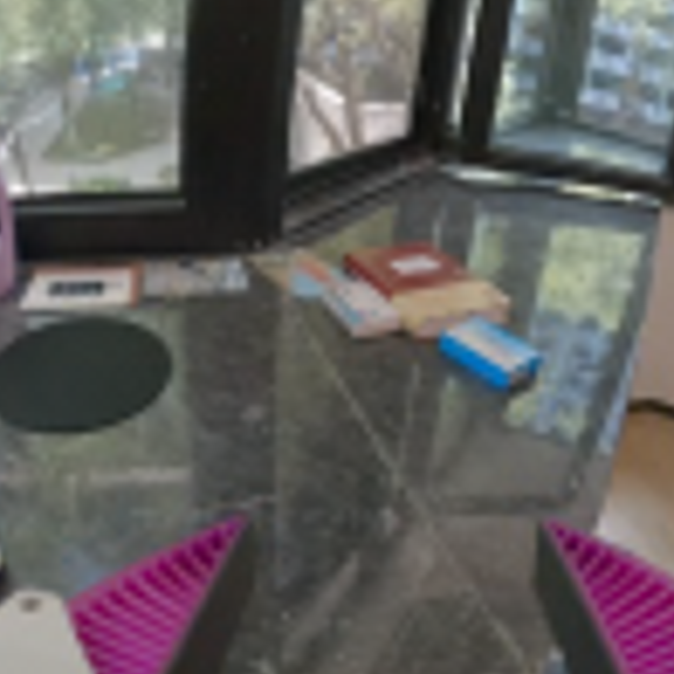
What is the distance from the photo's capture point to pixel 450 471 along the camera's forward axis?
54.7cm

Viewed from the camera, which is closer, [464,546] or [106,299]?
[464,546]

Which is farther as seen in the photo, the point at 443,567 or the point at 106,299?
the point at 106,299

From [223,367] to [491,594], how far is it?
14.73 inches

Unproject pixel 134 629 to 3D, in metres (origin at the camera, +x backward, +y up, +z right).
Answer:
(-0.101, -0.056, -0.040)

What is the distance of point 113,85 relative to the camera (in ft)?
2.546

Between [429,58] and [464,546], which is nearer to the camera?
[464,546]

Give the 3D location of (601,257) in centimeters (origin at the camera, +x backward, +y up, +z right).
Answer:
(-105.8, 14.8, 50.0)

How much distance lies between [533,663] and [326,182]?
3.098 ft

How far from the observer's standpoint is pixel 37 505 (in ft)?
1.497

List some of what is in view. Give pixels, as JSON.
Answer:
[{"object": "glass bench", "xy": [278, 436]}]

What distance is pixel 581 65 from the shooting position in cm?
131.3

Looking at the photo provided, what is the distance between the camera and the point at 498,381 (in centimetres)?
66.4

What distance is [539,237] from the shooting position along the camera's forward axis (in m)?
1.117

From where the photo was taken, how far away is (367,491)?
51.6cm

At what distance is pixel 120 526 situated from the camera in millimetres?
455

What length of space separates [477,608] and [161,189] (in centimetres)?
73.1

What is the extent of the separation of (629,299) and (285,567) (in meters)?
0.741
